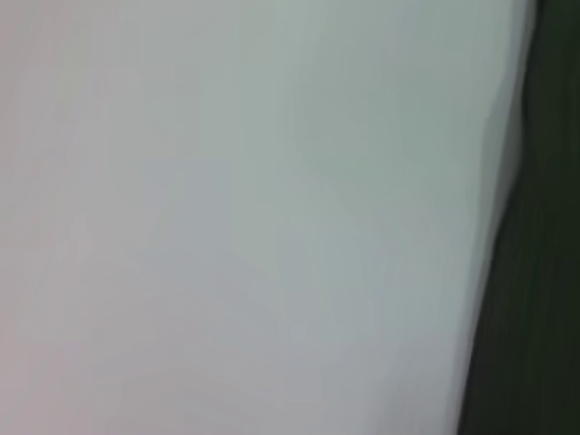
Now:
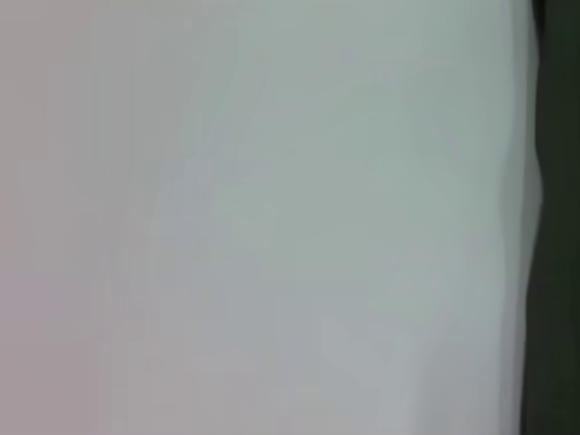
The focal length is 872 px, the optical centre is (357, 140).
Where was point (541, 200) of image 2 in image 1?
[522, 163]
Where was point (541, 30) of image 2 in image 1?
out of view
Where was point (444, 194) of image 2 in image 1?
[433, 139]
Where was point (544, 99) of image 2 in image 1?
[537, 65]
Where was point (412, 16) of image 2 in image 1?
out of view
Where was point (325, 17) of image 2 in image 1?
out of view
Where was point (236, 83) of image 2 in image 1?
out of view
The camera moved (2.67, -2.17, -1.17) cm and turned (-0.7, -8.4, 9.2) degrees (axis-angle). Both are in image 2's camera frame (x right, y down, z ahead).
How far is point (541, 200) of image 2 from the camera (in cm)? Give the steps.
Match in image 1: (522, 163)
Lens distortion: small
Corrected for the turn = (522, 163) rotated by (0.7, 8.4, -9.2) degrees = (659, 115)
Shift in x = 659 − 541 = 118 px
Pixels from centre = 659 − 357 = 302 px
Depth = (focal length × move right − pixels from centre × move ahead) ÷ shift = (872 × 2.67 − 302 × (-1.17)) ÷ 118 = (2328.24 − (-353.34)) ÷ 118 = 2681.58 ÷ 118 = 22.7 cm
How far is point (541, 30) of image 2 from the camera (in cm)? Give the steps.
Match in image 1: out of view, so can't triangulate
Depth ≈ 24.2 cm
